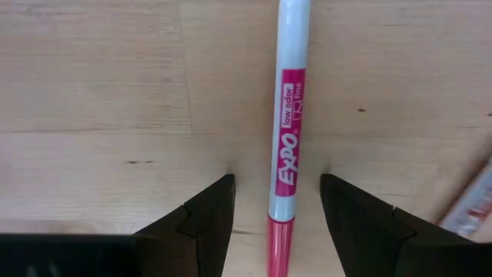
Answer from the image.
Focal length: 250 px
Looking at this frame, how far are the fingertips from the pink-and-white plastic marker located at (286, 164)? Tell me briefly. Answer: I'd put it at 1 inch.
